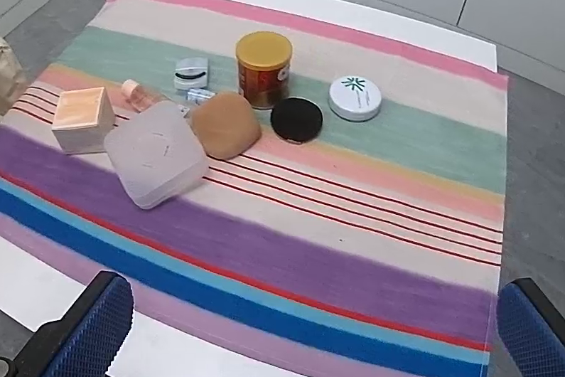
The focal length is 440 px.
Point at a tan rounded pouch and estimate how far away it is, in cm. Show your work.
Position in the image: (228, 124)
Edges: (211, 98), (242, 153)
Span in the image = √((242 − 211)² + (153 − 98)²) = 63 px
Physical span ≈ 6.4 cm
Depth = focal length × physical span / span in the image = 440 × 6.4 / 63 = 44.7 cm
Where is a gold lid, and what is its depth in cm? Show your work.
Position in the image: (264, 48)
Edges: (235, 50), (291, 50)
Span in the image = 291 − 235 = 56 px
Physical span ≈ 5.6 cm
Depth = focal length × physical span / span in the image = 440 × 5.6 / 56 = 44.0 cm
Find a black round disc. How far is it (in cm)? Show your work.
Position in the image: (298, 121)
Edges: (270, 115), (322, 125)
Span in the image = √((322 − 270)² + (125 − 115)²) = 53 px
Physical span ≈ 5.5 cm
Depth = focal length × physical span / span in the image = 440 × 5.5 / 53 = 45.7 cm
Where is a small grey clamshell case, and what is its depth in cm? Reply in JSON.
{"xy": [192, 72], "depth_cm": 46.6}
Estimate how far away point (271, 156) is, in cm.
42.3
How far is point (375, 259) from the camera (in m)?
0.365
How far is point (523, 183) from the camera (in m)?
1.013
